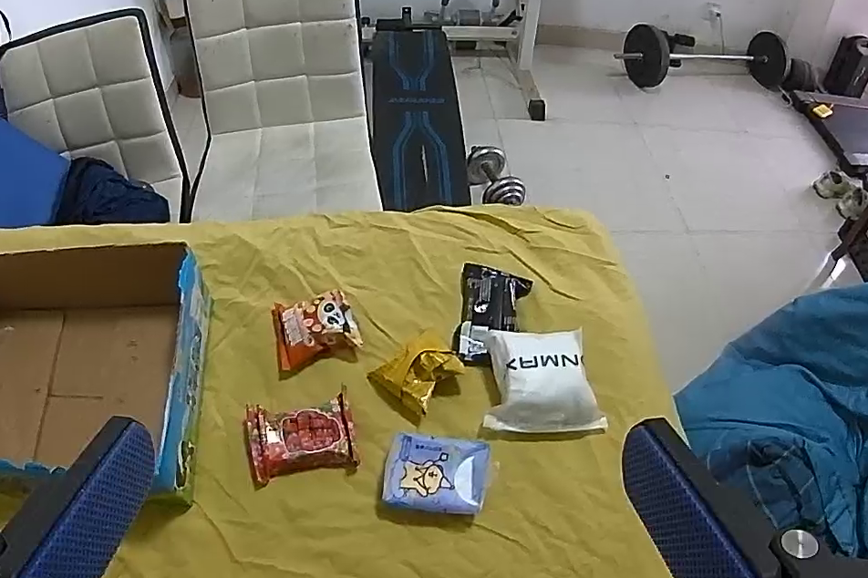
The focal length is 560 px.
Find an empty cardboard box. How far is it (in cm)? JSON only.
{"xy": [64, 362], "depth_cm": 59.1}
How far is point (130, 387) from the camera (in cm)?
57.5
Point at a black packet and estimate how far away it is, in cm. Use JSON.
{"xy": [488, 303], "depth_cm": 63.2}
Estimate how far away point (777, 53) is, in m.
2.181
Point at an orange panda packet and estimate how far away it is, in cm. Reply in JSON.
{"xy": [315, 336], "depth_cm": 59.6}
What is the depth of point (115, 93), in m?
1.086
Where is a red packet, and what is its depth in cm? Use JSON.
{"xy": [301, 435], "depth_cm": 53.1}
